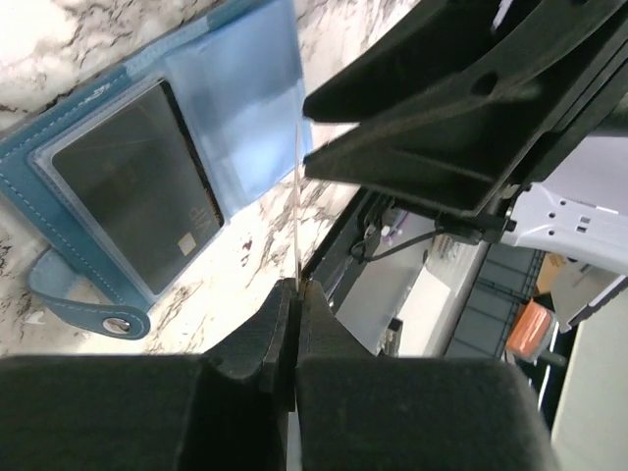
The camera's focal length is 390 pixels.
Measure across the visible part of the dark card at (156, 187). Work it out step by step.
Real span ≈ 5.2 cm
Endpoints: (101, 227), (198, 159)
Span in the image = √((198 − 101)² + (227 − 159)²) = 118 px
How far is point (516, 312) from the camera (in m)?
2.389
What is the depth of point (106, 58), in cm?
13.6
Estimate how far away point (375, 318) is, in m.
0.734
